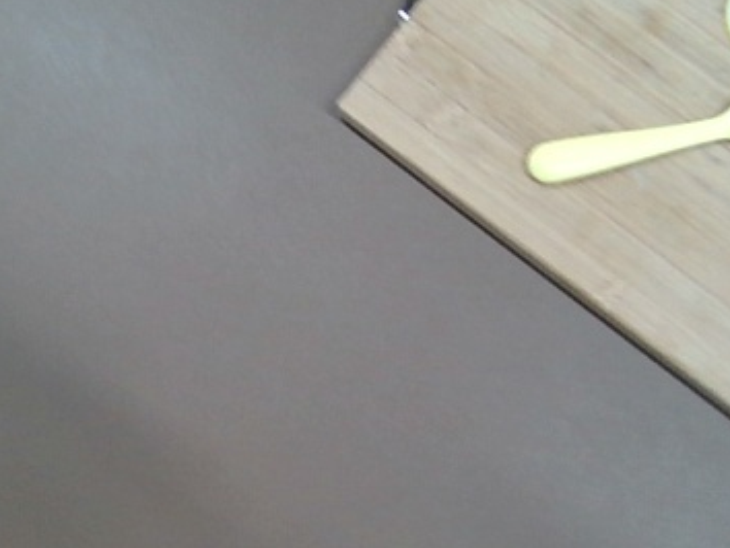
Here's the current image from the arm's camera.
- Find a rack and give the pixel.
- I can't tell, because I don't see any rack.
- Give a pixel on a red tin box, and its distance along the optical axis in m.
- I don't see the red tin box anywhere in the frame.
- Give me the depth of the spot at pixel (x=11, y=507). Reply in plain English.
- Somewhere near 0.449 metres.
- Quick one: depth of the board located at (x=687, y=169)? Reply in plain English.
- Looks like 0.459 metres.
